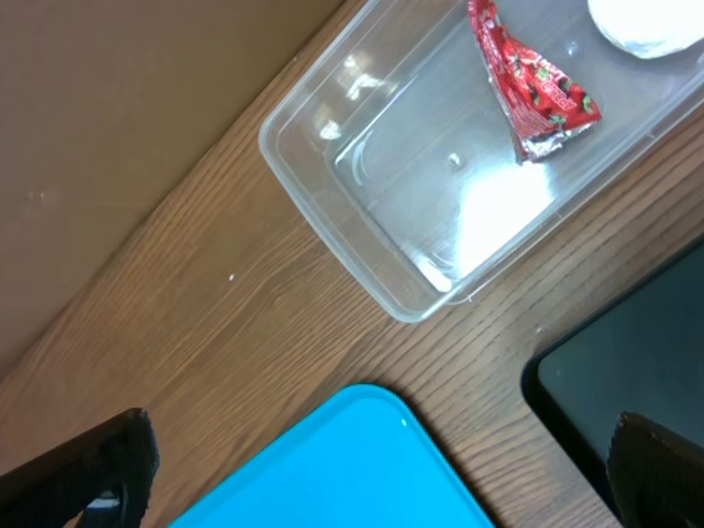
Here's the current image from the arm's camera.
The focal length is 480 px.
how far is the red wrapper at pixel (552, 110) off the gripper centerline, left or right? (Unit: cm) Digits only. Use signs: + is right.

+12.4

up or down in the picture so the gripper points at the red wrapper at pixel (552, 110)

up

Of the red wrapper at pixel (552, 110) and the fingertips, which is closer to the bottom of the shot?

the fingertips

